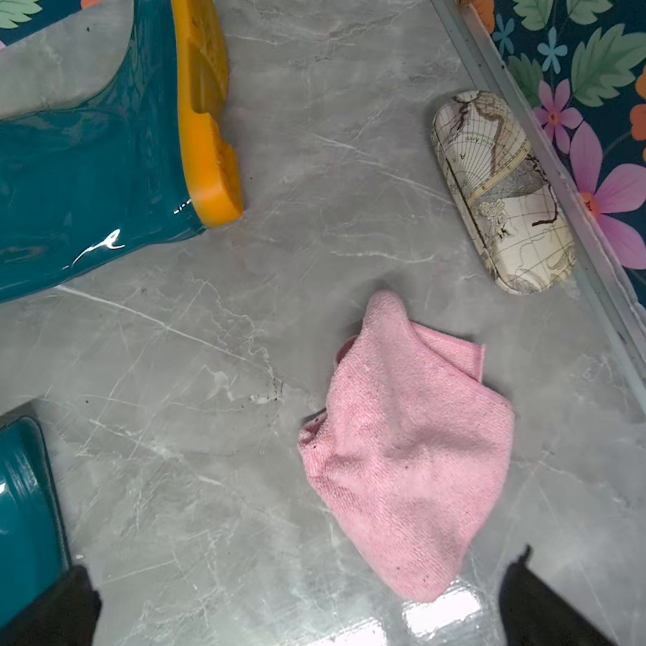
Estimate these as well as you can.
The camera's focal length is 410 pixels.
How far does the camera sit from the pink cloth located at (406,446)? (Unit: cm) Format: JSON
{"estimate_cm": 29.3}
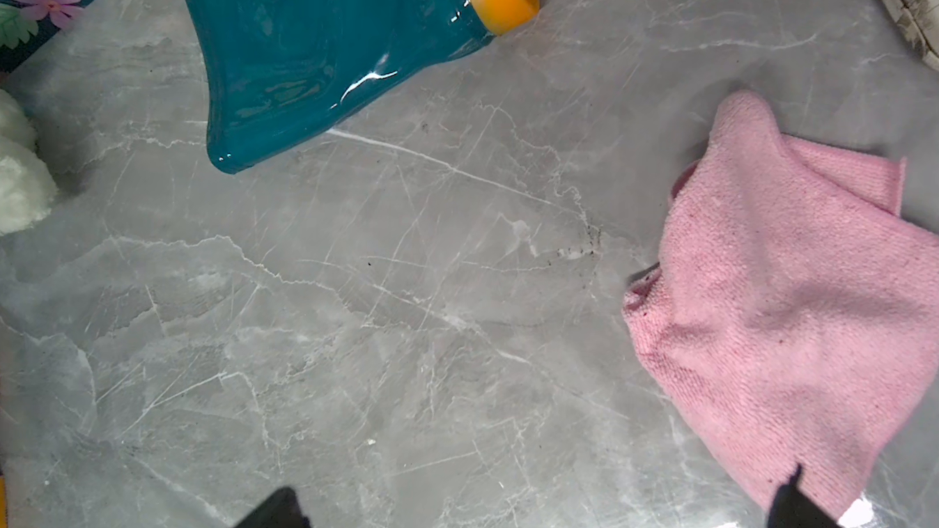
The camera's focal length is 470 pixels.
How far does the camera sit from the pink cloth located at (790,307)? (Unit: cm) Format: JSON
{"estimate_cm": 23.6}
